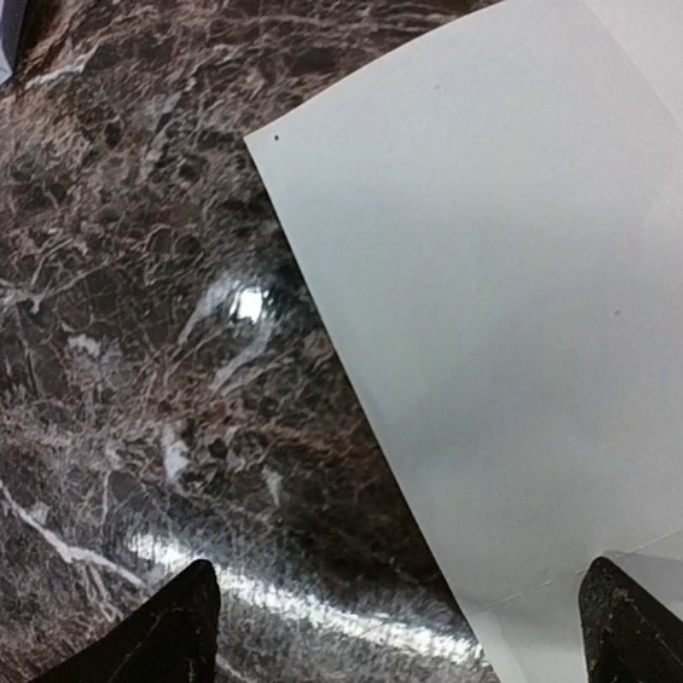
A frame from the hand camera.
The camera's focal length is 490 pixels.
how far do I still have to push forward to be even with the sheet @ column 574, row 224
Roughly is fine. Estimated 4 centimetres.
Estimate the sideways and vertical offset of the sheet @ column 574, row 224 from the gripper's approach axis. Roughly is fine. It's 4 centimetres right and 7 centimetres up.
